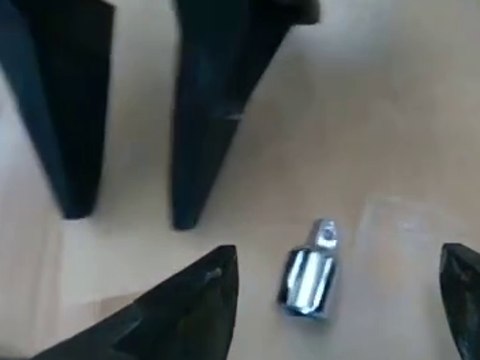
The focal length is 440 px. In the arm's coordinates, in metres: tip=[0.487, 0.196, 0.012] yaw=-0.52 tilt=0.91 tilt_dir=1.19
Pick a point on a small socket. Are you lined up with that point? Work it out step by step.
Small socket: pixel (310, 281)
Spot straight below the gripper: (347, 284)
Gap right in the picture ≈ -0.009 m
Gap up in the picture ≈ 0.000 m
Picture right, in the arm's axes = (cos(yaw), sin(yaw)) = (cos(-0.52), sin(-0.52)) = (0.868, -0.497)
Picture up, in the arm's axes = (-sin(yaw), cos(yaw)) = (0.497, 0.868)
Move = gap right * picture right + gap up * picture up = -0.009 * (0.868, -0.497) + 0.000 * (0.497, 0.868) = (-0.008, 0.004) m
Target = tip + move = (0.487, 0.196) + (-0.008, 0.004) = (0.479, 0.200) m
Length of the move = sqrt((-0.008)^2 + 0.004^2) = 0.009 m
Lined up (within 0.02 m)? 0.009 < 0.02, so yes
